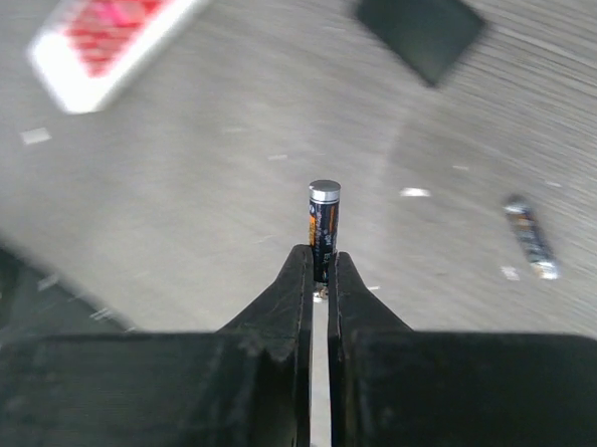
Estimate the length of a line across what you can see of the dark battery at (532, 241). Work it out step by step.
Physical size ≈ 4.6 cm
Opposite edges: (511, 197), (550, 279)
Apparent size = sqrt((550 - 511)^2 + (279 - 197)^2) = 91 px
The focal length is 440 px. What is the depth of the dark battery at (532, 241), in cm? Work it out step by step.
Depth = focal length * physical size / apparent size = 440 * 4.6 / 91 = 22.2 cm
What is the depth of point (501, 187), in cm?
22.1
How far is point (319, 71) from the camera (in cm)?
23.9
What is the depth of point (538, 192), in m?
0.216
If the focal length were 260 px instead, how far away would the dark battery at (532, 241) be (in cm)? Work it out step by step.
Depth = focal length * physical size / apparent size = 260 * 4.6 / 91 = 13.1 cm
